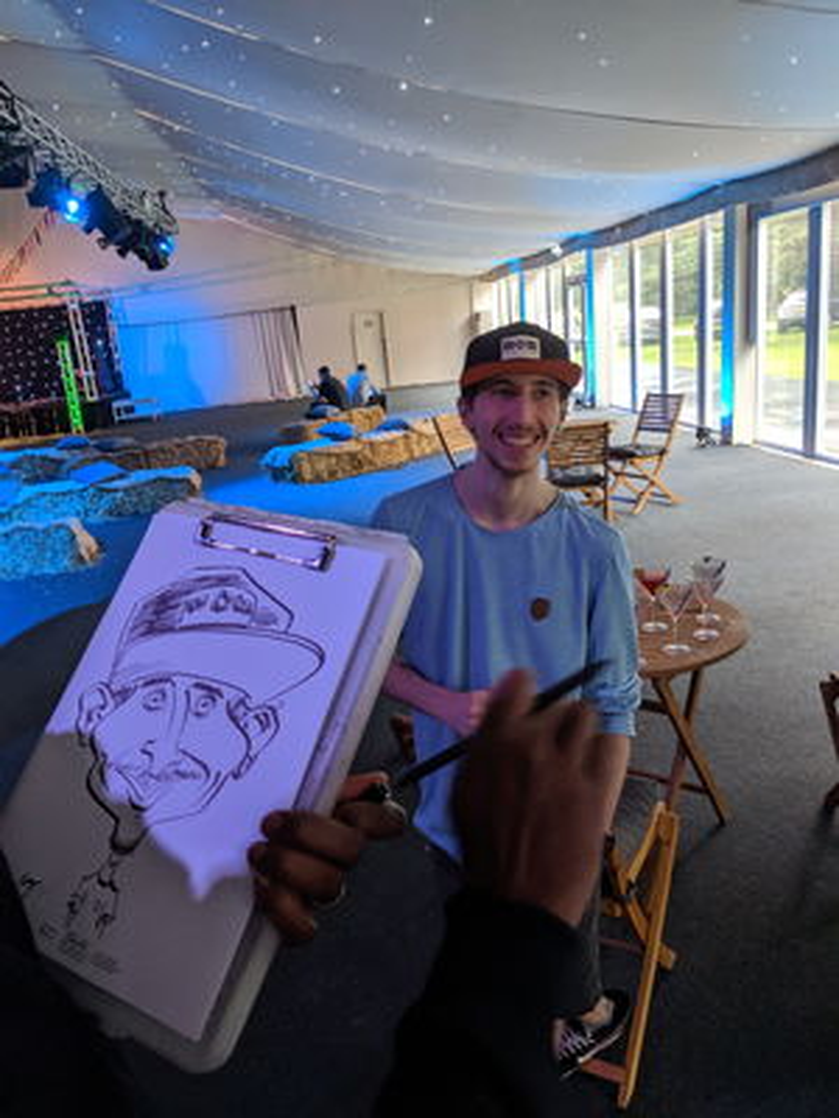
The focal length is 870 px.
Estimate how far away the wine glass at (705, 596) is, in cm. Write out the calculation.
Endpoints: (711, 555), (701, 627)
Actual size: about 23.0 cm
Apparent size = sqrt((711 - 701)^2 + (627 - 555)^2) = 73 px
Depth = focal length * actual size / apparent size = 870 * 23.0 / 73 = 274.1 cm
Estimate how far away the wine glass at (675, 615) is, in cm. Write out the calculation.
Endpoints: (670, 583), (676, 655)
Actual size: about 21.2 cm
Apparent size = sqrt((676 - 670)^2 + (655 - 583)^2) = 72 px
Depth = focal length * actual size / apparent size = 870 * 21.2 / 72 = 256.2 cm
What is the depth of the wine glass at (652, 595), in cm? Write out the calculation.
Endpoints: (652, 569), (652, 632)
Actual size: about 19.7 cm
Apparent size = 632 - 569 = 63 px
Depth = focal length * actual size / apparent size = 870 * 19.7 / 63 = 272.0 cm
